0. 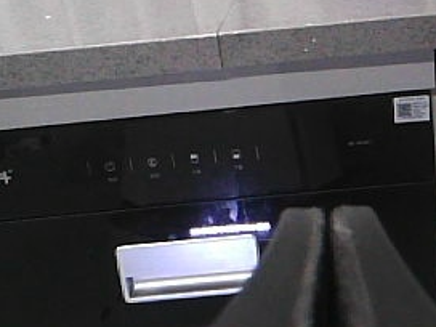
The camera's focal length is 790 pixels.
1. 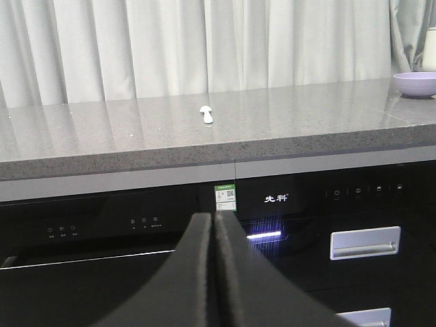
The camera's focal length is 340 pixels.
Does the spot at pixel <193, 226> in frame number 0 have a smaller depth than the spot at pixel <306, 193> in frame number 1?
no
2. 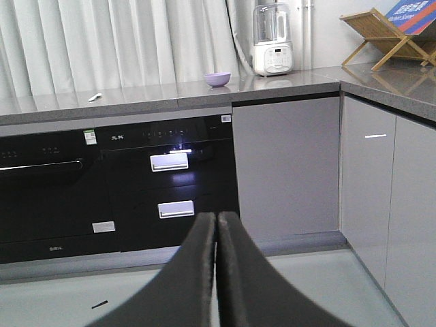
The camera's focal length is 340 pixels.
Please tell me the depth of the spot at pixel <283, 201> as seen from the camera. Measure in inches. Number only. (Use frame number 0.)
36.8
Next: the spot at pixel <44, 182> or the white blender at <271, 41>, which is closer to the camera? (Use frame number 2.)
spot at pixel <44, 182>
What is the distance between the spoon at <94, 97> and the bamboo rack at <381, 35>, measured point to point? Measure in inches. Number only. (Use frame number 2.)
55.5
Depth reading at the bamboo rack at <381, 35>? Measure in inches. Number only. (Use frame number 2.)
65.2
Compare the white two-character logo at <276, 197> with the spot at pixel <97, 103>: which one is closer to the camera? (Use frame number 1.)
white two-character logo at <276, 197>
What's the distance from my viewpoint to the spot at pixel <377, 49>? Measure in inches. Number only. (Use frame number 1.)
50.4
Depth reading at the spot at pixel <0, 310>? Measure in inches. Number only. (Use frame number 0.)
40.9
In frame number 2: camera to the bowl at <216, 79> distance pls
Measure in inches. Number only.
63.4
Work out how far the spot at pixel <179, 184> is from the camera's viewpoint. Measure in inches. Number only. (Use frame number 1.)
28.5
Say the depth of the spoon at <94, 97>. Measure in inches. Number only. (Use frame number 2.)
64.3
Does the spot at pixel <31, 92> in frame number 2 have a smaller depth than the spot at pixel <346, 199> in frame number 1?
no
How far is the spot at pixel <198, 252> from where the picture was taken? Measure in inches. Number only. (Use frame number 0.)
38.4
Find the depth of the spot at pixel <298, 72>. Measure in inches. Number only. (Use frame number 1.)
51.1
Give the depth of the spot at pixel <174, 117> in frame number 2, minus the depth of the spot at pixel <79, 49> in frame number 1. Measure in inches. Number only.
9.5
